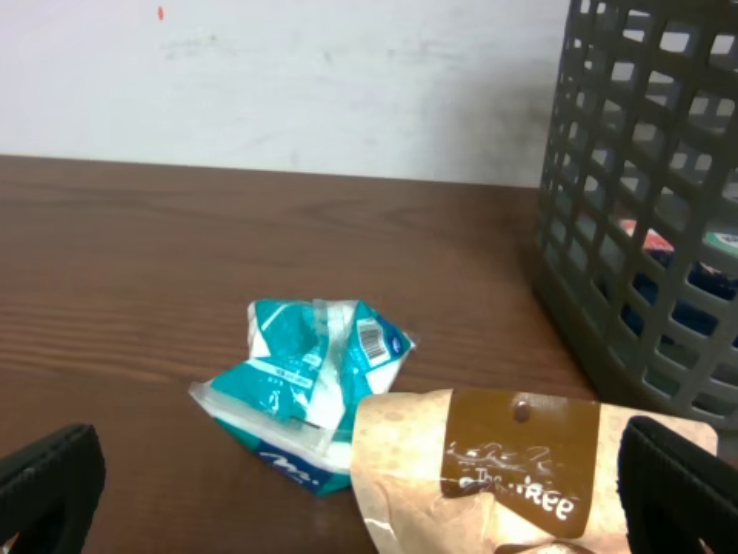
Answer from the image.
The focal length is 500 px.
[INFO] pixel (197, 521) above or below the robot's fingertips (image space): below
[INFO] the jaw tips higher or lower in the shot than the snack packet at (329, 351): lower
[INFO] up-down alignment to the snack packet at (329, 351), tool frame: 8 centimetres down
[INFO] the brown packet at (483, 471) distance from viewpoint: 23 centimetres
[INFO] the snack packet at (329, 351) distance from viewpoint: 27 centimetres
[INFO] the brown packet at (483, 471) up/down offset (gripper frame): 11 centimetres down
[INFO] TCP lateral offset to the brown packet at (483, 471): 7 centimetres to the right
